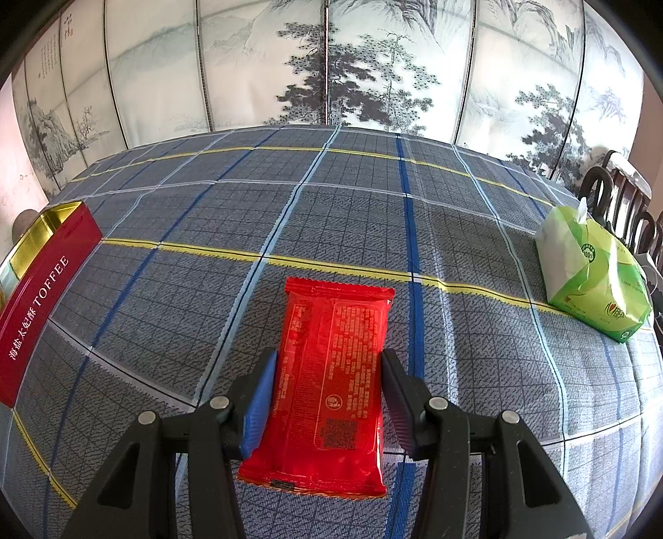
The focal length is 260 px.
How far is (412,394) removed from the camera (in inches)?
3.13

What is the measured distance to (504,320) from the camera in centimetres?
14.0

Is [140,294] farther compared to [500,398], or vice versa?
[140,294]

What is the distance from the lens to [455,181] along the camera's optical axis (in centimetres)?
26.7

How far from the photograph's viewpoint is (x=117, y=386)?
106mm

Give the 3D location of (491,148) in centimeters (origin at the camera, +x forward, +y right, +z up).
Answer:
(73.9, 64.9, 54.8)

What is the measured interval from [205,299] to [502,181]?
0.405 metres

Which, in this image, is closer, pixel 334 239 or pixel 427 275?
pixel 427 275

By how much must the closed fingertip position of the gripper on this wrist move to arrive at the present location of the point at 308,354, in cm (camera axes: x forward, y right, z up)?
(-1.7, -0.9, 0.6)

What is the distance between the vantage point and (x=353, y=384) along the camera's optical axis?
0.338 ft

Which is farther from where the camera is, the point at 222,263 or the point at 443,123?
the point at 443,123

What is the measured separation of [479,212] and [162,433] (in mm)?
295

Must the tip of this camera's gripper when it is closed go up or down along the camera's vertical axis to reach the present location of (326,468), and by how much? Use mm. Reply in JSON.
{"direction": "down", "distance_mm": 33}

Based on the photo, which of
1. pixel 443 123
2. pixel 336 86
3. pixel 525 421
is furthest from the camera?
pixel 443 123

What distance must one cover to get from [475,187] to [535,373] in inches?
9.56

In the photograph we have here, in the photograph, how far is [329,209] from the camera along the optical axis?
0.213 meters

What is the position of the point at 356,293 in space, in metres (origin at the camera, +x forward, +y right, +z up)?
(0.133, 0.015, -0.003)

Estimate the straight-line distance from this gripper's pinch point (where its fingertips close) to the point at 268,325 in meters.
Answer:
0.039

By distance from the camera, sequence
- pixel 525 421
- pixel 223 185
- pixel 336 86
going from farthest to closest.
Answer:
pixel 336 86 > pixel 223 185 > pixel 525 421

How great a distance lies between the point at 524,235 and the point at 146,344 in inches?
13.46

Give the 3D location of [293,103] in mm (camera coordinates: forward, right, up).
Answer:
(721, -115, 642)

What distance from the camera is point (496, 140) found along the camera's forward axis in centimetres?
70.4

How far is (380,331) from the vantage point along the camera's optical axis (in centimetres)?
11.9

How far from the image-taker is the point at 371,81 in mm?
629

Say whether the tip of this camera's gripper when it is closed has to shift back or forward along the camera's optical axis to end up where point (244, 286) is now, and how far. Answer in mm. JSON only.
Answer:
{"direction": "forward", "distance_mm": 29}

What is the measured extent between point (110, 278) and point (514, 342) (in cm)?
31.3

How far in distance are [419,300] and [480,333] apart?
0.045m
